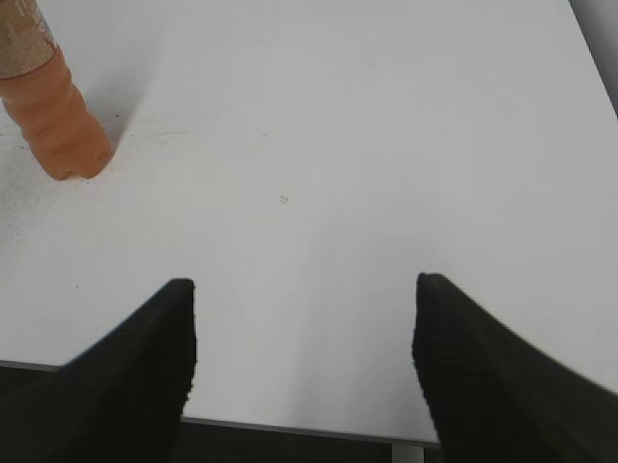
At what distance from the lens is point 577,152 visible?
429 mm

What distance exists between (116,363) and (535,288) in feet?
1.11

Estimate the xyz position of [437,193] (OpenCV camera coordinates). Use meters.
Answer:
(0.108, -0.017, 0.405)

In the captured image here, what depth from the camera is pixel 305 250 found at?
37.4cm

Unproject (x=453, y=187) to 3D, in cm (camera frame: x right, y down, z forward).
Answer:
(12.2, -2.3, 40.8)

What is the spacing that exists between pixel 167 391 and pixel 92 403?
31 mm

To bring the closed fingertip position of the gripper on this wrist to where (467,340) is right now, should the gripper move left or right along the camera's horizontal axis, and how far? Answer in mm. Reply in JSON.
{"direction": "right", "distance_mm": 30}

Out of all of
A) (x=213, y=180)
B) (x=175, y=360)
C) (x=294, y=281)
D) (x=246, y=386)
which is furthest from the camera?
(x=213, y=180)

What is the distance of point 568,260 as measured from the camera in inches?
14.37

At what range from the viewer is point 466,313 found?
96 millimetres

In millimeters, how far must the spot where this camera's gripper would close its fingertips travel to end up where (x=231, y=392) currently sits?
218

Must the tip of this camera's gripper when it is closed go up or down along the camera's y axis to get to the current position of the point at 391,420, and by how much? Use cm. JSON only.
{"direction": "down", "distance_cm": 10.5}

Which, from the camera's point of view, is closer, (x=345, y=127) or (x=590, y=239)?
(x=590, y=239)

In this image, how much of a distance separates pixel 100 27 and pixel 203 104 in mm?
194

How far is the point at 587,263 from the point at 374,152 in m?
0.19

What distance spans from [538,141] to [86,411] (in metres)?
0.45

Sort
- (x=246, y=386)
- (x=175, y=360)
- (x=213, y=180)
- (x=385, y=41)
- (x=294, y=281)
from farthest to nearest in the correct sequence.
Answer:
1. (x=385, y=41)
2. (x=213, y=180)
3. (x=294, y=281)
4. (x=246, y=386)
5. (x=175, y=360)

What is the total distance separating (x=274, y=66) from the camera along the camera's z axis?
514mm

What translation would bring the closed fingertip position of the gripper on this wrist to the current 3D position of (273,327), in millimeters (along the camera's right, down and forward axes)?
(-25, 56, 216)

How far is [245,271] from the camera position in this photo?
0.36 m

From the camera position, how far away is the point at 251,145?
0.44 meters

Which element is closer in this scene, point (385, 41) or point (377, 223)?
point (377, 223)

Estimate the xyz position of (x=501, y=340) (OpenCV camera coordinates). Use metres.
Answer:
(0.035, 0.023, 0.087)

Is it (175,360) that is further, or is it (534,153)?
(534,153)

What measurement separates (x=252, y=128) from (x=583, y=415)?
0.42 m

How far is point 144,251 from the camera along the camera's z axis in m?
0.38

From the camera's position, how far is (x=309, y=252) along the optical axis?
0.37m
